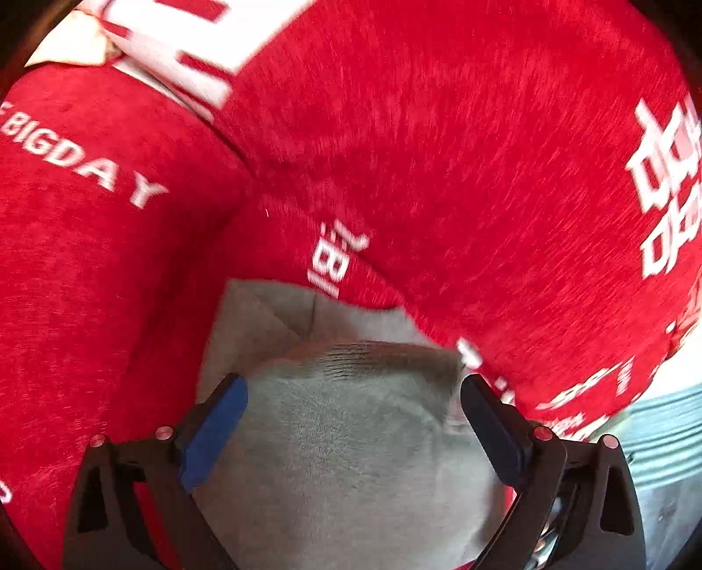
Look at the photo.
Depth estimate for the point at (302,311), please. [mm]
189
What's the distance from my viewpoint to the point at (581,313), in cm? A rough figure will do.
24
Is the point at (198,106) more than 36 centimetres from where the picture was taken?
No.
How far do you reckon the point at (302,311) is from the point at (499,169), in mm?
177
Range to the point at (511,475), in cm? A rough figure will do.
6
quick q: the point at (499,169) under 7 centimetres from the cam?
No.
